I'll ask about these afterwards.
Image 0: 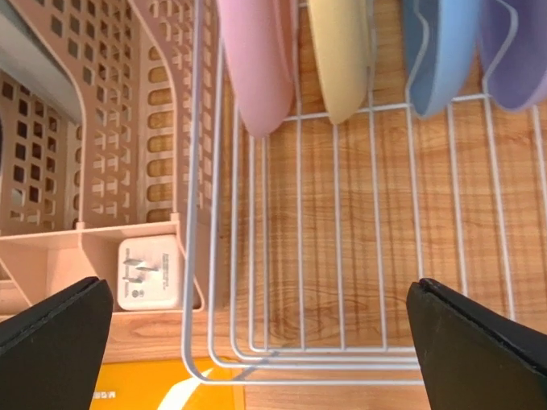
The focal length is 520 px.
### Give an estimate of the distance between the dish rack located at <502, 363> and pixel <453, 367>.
1.0 in

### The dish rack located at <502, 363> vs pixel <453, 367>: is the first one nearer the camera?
yes

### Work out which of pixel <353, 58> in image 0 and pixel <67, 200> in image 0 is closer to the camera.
pixel <353, 58> in image 0

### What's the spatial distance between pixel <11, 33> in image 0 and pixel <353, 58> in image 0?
9.2 in

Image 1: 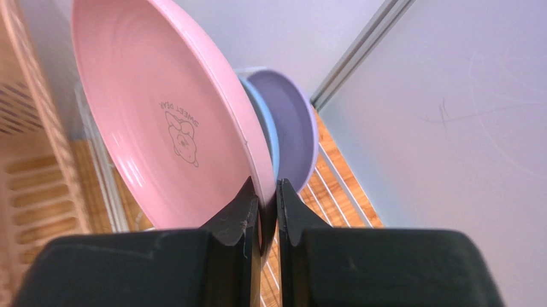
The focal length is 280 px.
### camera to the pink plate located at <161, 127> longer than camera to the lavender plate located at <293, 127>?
no

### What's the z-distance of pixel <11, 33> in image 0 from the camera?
14.0 in

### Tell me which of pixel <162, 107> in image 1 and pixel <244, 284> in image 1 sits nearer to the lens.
pixel <244, 284> in image 1

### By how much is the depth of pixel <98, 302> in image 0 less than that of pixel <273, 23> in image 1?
10.8 in

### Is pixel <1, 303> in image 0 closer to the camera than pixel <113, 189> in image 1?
no

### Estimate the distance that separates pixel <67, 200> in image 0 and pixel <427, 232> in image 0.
13.1 in

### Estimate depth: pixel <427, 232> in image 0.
16.2 in

